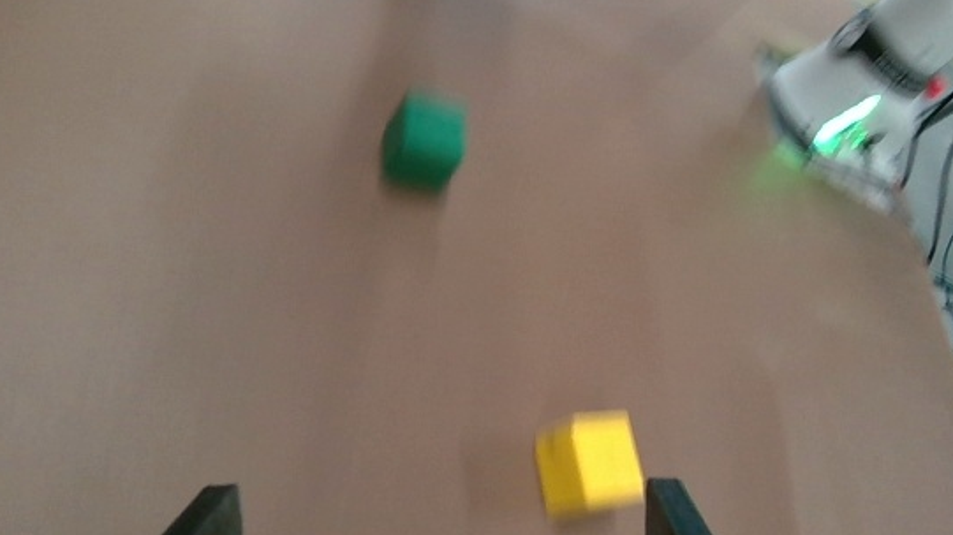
the yellow cube at pixel 587,461 from gripper fingertips ... 30.0cm
